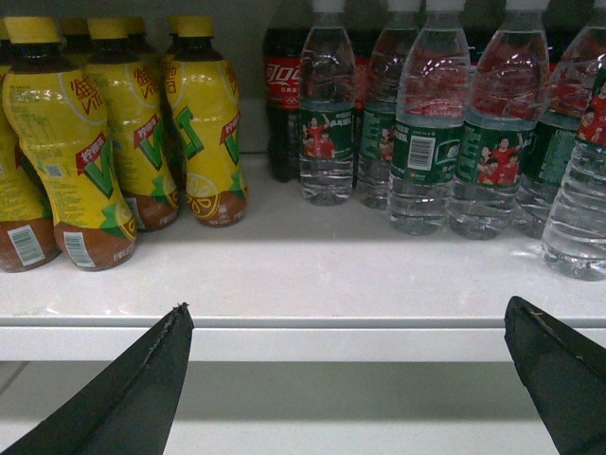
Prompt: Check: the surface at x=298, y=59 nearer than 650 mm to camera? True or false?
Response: True.

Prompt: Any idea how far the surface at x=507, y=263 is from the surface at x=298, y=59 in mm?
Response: Approx. 315 mm.

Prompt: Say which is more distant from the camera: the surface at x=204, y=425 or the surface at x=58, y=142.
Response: The surface at x=204, y=425.

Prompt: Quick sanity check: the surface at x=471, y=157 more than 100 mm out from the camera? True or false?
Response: True.

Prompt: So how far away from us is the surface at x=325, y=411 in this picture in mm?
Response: Approx. 496 mm.

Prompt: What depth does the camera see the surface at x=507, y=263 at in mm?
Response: Approx. 363 mm.

